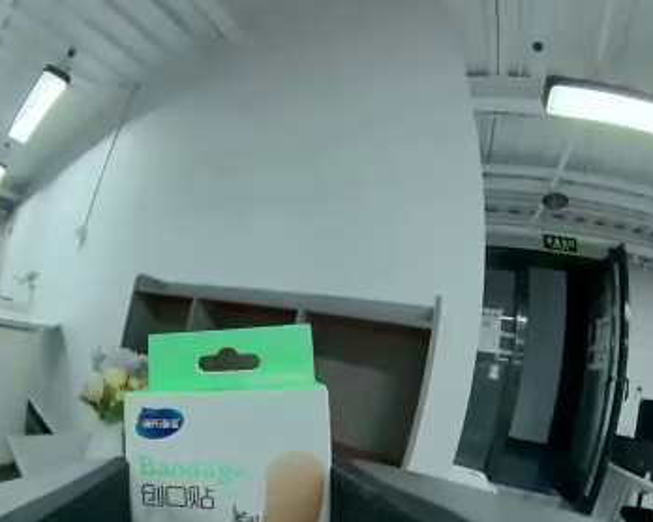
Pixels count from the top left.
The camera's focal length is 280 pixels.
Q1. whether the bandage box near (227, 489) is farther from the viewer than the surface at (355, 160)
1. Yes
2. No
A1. 2. No

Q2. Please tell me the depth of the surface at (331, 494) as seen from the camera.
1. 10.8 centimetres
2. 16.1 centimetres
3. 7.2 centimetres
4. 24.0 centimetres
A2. 3. 7.2 centimetres

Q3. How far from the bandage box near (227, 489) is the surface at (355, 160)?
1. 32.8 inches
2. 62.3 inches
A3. 1. 32.8 inches

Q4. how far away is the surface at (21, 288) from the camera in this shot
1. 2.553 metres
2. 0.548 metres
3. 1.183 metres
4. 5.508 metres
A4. 3. 1.183 metres

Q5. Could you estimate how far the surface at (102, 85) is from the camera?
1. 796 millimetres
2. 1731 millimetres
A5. 2. 1731 millimetres

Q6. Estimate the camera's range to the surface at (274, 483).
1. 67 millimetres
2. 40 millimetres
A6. 1. 67 millimetres

